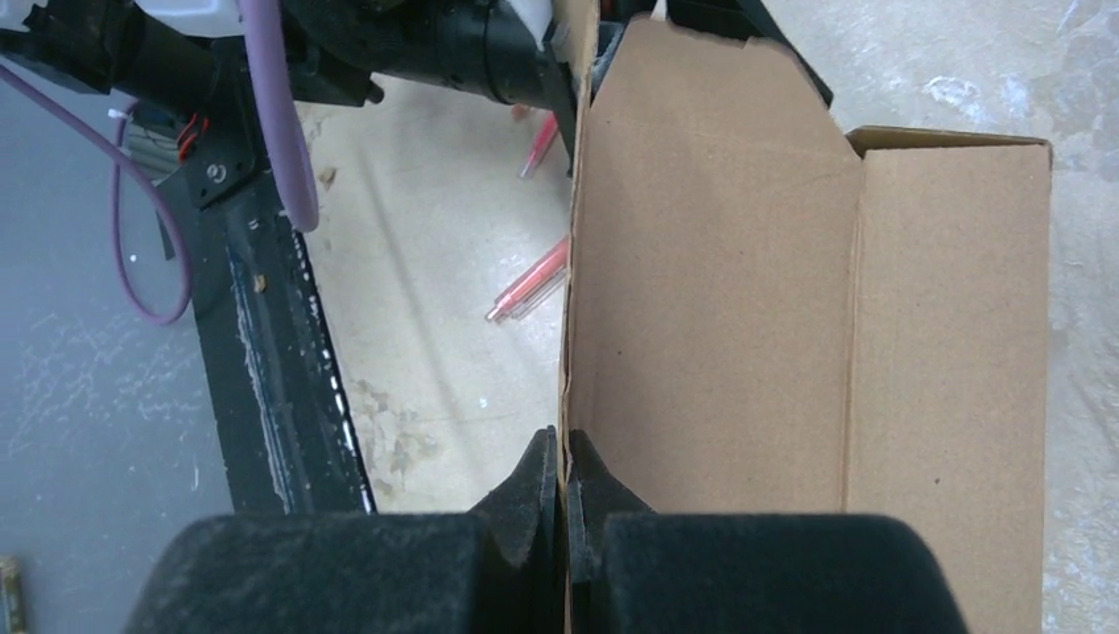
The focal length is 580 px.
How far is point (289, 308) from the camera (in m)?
0.399
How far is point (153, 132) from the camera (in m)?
0.468
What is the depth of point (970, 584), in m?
0.164
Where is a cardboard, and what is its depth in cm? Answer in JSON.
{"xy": [805, 344], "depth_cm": 17.5}
